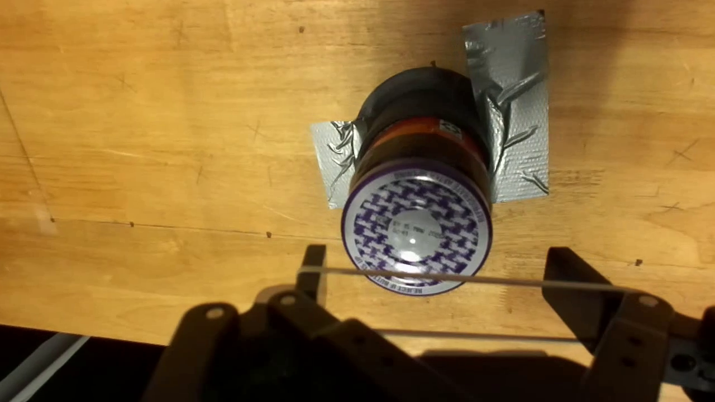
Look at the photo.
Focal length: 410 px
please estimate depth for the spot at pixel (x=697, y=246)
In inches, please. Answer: I'd say 11.8 in.
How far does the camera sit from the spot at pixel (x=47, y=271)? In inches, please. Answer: Approximately 17.1 in.
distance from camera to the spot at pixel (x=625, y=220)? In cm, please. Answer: Around 30.2 cm.
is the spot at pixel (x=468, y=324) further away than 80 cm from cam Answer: nope
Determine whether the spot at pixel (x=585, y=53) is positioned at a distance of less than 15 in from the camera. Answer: yep
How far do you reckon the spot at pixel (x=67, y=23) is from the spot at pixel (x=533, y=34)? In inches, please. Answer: It's about 13.4 in.
